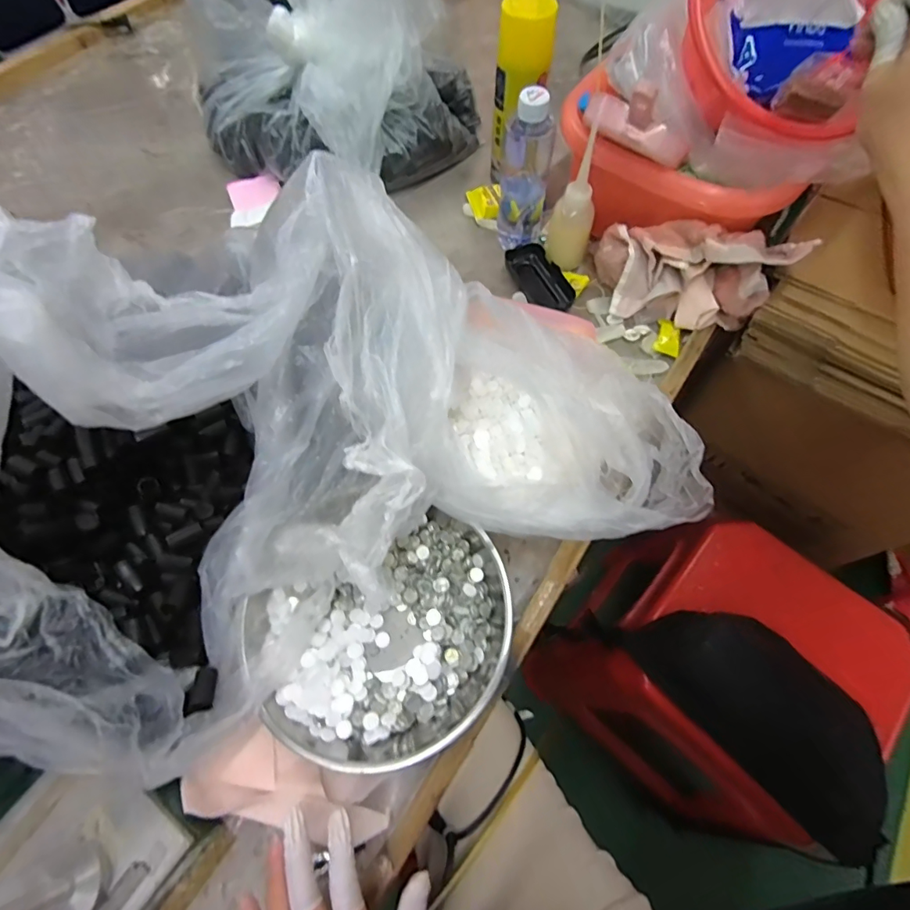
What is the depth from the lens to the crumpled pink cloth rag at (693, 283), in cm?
53.2
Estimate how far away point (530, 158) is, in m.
0.53
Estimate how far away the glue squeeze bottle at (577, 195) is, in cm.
55.1
